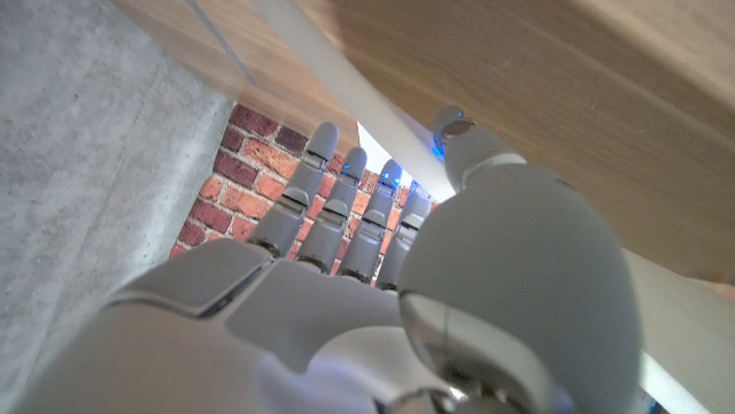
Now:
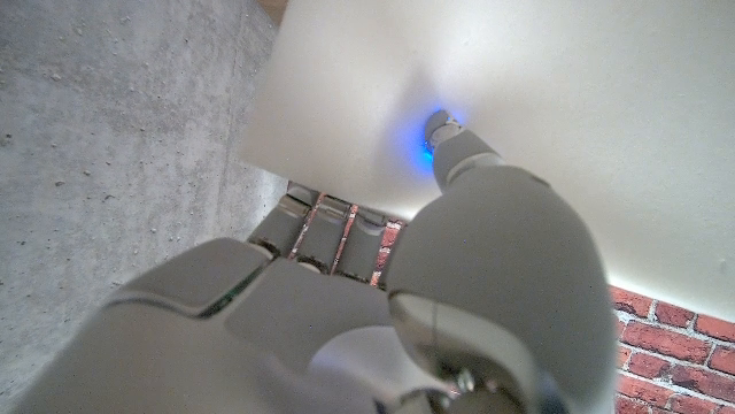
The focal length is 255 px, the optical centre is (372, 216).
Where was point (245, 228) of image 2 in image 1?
[117, 269]
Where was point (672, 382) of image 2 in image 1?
out of view
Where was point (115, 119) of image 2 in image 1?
out of view
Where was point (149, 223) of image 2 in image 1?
out of view
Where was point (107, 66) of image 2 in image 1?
out of view
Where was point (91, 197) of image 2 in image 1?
out of view
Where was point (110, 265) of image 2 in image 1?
out of view
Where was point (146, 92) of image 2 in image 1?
out of view
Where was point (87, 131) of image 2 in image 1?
out of view
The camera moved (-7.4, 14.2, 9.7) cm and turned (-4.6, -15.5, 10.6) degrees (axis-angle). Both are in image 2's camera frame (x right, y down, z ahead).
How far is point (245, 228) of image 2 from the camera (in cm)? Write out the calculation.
Match in image 1: (117, 269)
Lens distortion: small
Without the rotation = (117, 269) rotated by (4.6, 15.5, -10.6) degrees = (239, 271)
Disparity in y = 271 − 228 = 43 px
Pixels from centre = 271 − 216 = 55 px
Depth = (focal length × move down − pixels from centre × move ahead) / disparity = (255 × 14.2 − 55 × 9.7) / 43 = (3621 − 533.5) / 43 = 3087.5 / 43 = 71.8 cm
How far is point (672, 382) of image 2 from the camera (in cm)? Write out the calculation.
Match in image 1: out of view, so can't triangulate
Depth ≈ 62.4 cm
